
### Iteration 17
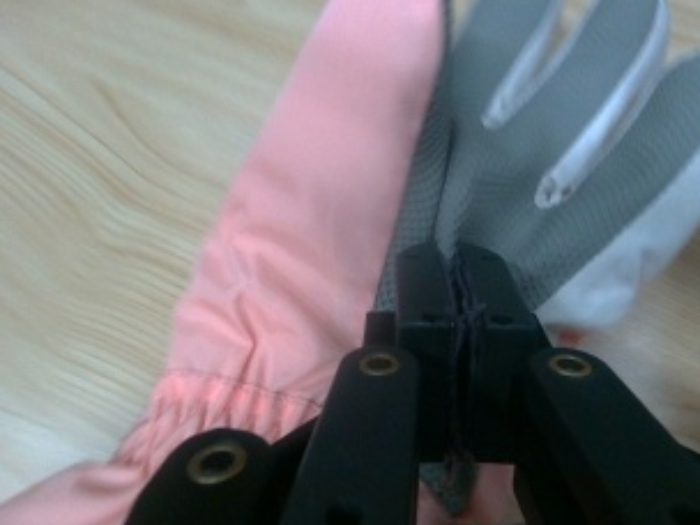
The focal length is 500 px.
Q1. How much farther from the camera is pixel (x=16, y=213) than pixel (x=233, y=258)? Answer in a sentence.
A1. From the camera, pixel (x=16, y=213) is more distant than pixel (x=233, y=258) by 0.029m.

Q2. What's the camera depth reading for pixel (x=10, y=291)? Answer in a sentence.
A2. In camera coordinates, pixel (x=10, y=291) has a depth of 0.159m.

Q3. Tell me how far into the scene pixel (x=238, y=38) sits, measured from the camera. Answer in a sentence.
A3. From the lens, pixel (x=238, y=38) is about 0.188m away.


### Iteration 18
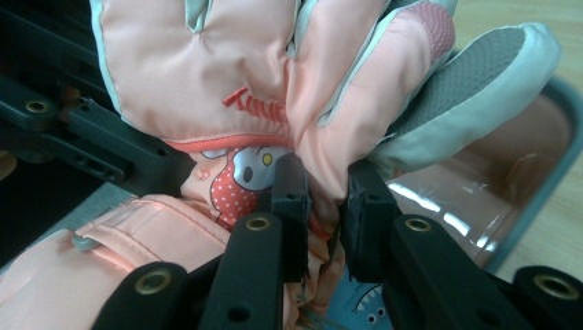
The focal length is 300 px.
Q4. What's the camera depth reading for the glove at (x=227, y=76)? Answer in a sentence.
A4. Looking through the camera, the glove at (x=227, y=76) is about 0.088m away.

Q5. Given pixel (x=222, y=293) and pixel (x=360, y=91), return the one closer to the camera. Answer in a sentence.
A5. Of pixel (x=222, y=293) and pixel (x=360, y=91), the lower depth value goes to pixel (x=222, y=293).

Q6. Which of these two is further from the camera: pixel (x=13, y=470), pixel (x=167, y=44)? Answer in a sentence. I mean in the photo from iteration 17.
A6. Seen from the camera, of pixel (x=13, y=470) and pixel (x=167, y=44) the further one is pixel (x=167, y=44).

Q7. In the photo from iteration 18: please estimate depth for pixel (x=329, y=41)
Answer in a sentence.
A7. The camera sees pixel (x=329, y=41) at a depth of 0.083m.

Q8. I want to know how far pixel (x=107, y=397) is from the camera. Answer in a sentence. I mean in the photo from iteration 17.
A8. The distance between the camera and pixel (x=107, y=397) comes out to 0.141m.

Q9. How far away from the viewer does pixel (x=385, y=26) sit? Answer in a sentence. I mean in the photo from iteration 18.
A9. Pixel (x=385, y=26) appears at a camera distance of 0.083m.

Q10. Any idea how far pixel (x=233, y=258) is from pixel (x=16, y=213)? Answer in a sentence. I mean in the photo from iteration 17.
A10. From pixel (x=233, y=258) to pixel (x=16, y=213) it is 0.082m.

